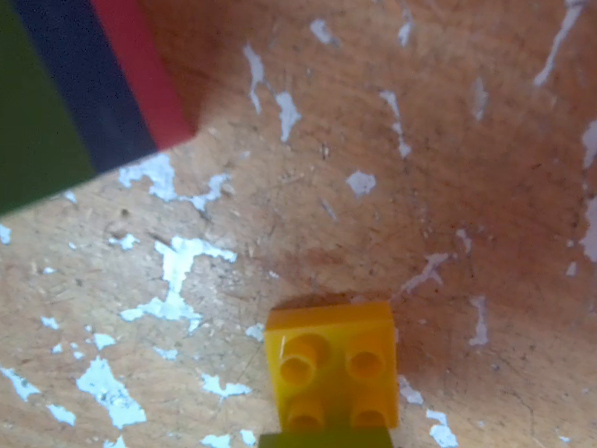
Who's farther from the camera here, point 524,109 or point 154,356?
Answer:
Point 154,356
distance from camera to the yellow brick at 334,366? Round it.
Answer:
Approx. 9 centimetres
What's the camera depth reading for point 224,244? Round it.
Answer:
Approx. 10 centimetres
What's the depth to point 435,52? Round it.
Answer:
Approx. 8 centimetres
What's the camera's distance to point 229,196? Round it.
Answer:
Approx. 9 centimetres
